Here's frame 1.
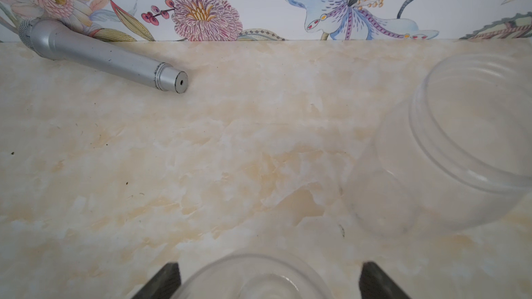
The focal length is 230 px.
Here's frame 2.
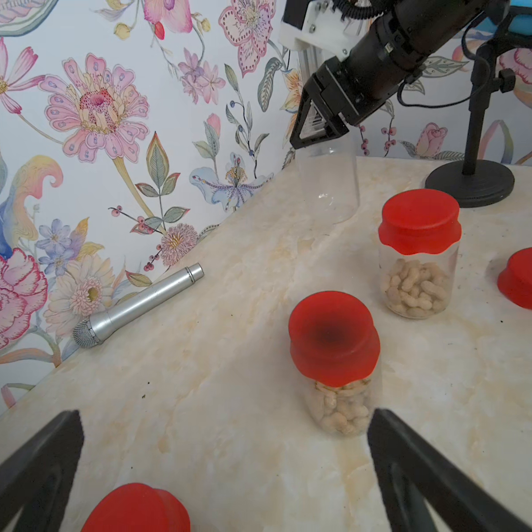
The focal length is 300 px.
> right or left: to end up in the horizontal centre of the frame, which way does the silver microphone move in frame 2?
right
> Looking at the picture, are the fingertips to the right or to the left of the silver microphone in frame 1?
right
